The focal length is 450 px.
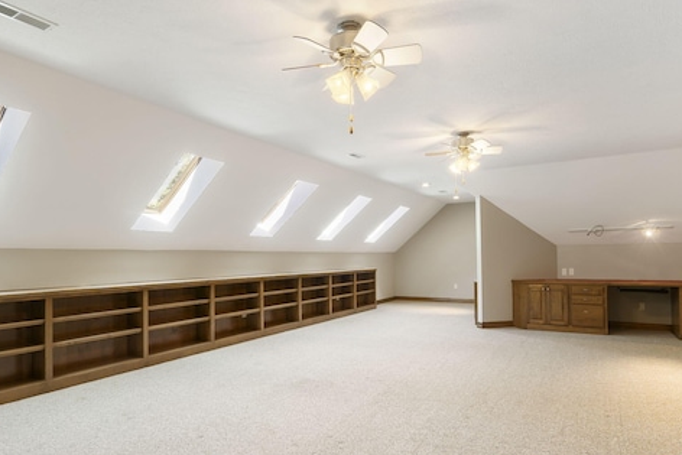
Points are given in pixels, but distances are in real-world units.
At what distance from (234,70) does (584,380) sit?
4178mm

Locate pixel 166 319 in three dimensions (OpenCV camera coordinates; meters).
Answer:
(-2.16, 1.15, 5.50)

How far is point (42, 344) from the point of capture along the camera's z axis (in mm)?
3982

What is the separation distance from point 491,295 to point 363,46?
581 cm

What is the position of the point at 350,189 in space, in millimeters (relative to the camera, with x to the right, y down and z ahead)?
(149, -614, 7579)

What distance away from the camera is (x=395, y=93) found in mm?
3918

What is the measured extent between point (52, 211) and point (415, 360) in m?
4.06

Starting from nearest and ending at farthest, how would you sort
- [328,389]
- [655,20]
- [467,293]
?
[655,20] < [328,389] < [467,293]

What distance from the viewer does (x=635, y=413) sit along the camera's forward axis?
3393mm

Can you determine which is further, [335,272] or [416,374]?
[335,272]

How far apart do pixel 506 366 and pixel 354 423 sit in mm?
2399

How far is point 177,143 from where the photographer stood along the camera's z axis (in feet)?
15.1

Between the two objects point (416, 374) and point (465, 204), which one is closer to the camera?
point (416, 374)

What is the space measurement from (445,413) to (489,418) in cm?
31

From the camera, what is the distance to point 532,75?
139 inches

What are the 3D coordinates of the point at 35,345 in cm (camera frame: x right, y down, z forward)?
(-274, 106, 393)

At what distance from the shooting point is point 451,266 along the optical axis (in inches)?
430

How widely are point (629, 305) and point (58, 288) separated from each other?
8158mm

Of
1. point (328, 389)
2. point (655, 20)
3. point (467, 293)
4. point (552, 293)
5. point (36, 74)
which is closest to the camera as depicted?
point (655, 20)

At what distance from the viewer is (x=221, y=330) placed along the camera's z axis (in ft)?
20.5

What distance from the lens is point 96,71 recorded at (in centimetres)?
338

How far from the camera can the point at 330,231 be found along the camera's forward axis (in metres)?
8.77

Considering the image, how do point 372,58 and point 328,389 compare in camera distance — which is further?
point 328,389
